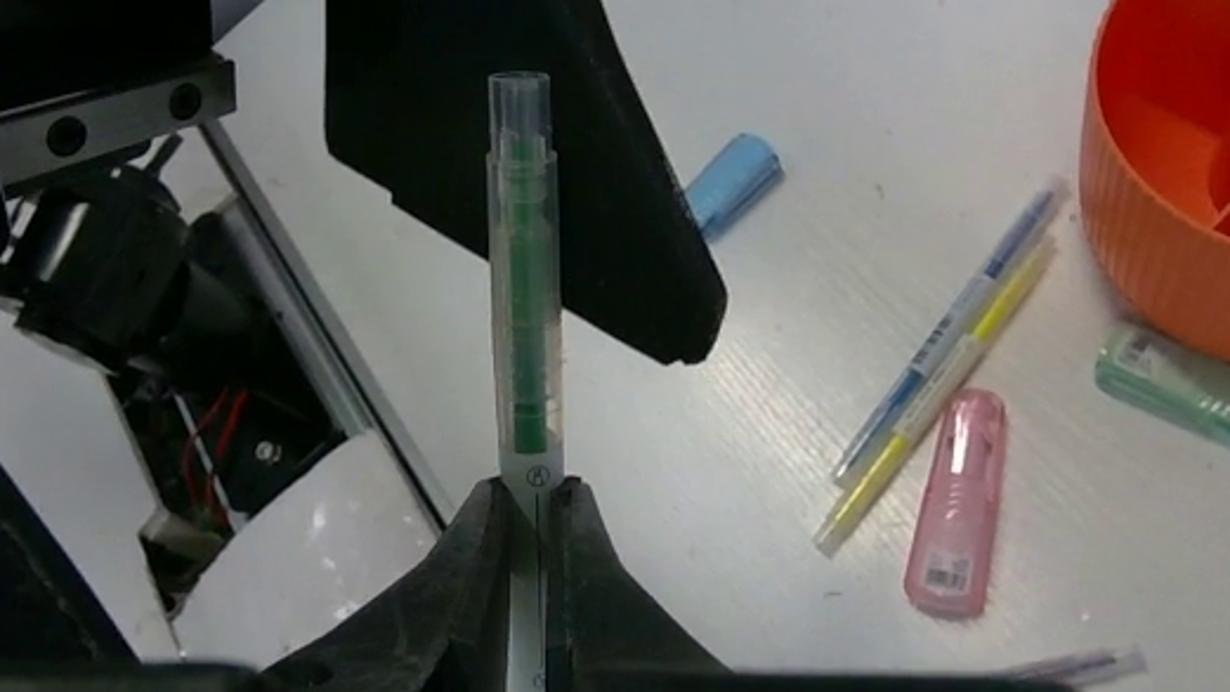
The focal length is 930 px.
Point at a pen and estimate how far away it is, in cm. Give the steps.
Position in the image: (1039, 213)
Opposite edges: (833, 480), (1062, 182)
Apparent size = √((1062 − 833)² + (480 − 182)²) = 376 px
Actual size ≈ 15.4 cm
Depth = focal length × actual size / apparent size = 930 × 15.4 / 376 = 38.1 cm
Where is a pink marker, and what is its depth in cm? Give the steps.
Position in the image: (962, 499)
Opposite edges: (942, 616), (972, 391)
Apparent size = √((972 − 942)² + (616 − 391)²) = 227 px
Actual size ≈ 8.5 cm
Depth = focal length × actual size / apparent size = 930 × 8.5 / 227 = 34.8 cm
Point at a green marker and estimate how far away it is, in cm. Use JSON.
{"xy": [520, 161], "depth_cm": 12.2}
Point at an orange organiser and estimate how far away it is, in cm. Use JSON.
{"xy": [1193, 149], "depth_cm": 33.1}
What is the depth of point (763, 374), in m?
0.394
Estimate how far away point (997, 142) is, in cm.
39.2
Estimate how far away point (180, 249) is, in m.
0.435
